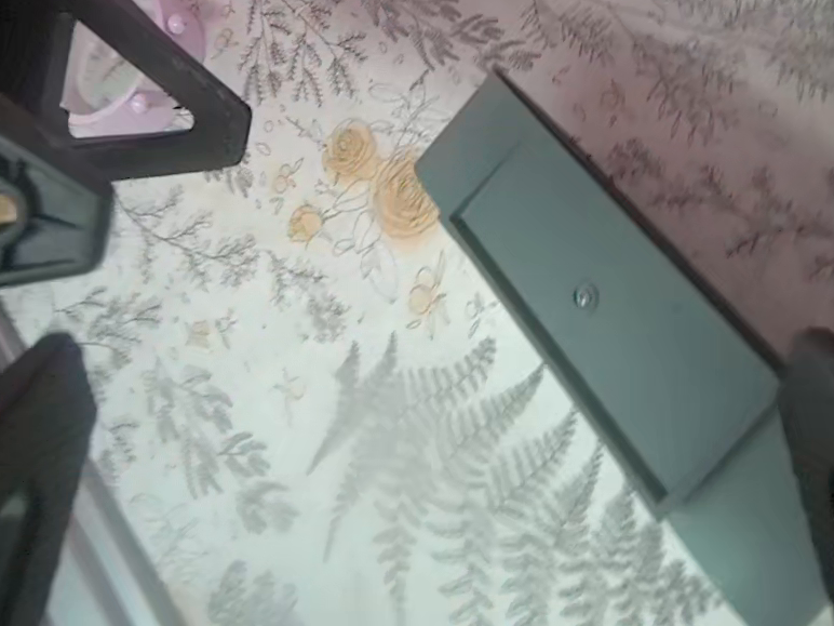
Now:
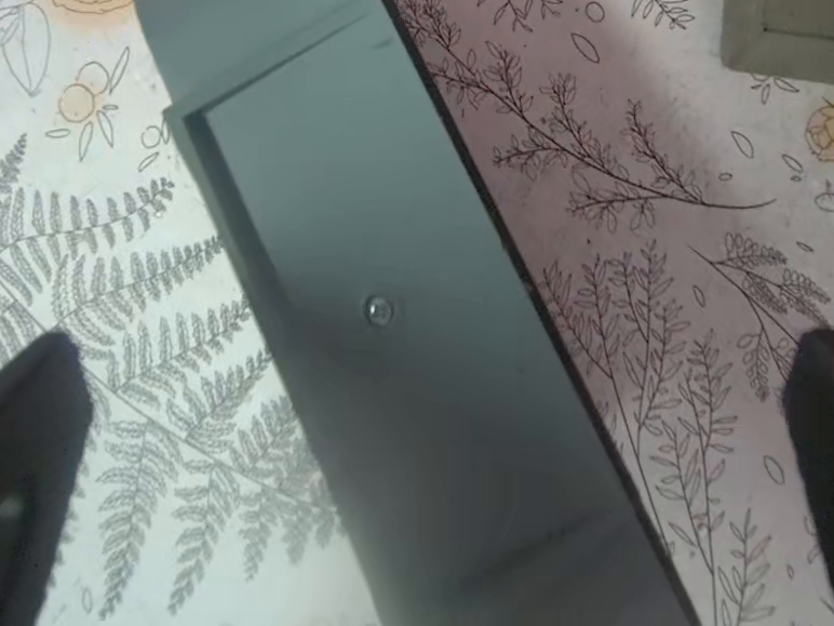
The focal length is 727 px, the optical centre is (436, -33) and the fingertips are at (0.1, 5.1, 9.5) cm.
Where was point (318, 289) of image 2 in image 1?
[551, 305]
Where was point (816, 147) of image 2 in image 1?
out of view
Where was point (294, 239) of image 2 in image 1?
[518, 274]
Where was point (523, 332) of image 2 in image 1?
[670, 282]
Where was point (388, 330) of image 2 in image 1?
[592, 309]
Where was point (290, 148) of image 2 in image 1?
[505, 221]
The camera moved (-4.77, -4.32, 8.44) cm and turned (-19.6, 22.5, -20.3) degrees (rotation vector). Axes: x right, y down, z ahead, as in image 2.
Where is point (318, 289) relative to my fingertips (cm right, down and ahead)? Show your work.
Match in image 1: (551, 305)
Lens distortion: small
Without the rotation = (551, 305) rotated by (19.6, -22.5, 20.3) degrees = (190, 12)
Shift in y = 12 - 289 = -277 px
Pixels from centre = 12 - (-33) = 45 px
Depth = (focal length * move down - pixels from centre * move ahead) / shift = (727 * (-4.32) - 45 * 8.44) / (-277) = (-3140.64 - 379.8) / (-277) = -3520.44 / (-277) = 12.7 cm
Right of the camera ≈ -2.1 cm
Down from the camera ≈ 5.2 cm
From the fingertips = (right, down, depth) - fingertips = (-2.1, 5.2, 12.7) - (0.1, 5.1, 9.5) = (-2.2, 0.1, 3.2) cm
Between the fingers? no
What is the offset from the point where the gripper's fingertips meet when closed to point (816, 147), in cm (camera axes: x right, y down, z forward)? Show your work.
Match in image 1: out of view, so can't triangulate
Depth ≈ 23.1 cm
Right of the camera ≈ 12.1 cm
Down from the camera ≈ 5.3 cm
From the fingertips = (right, down, depth) - fingertips = (12.1, 5.3, 23.1) - (0.1, 5.1, 9.5) = (12.0, 0.2, 13.6) cm
Between the fingers? no
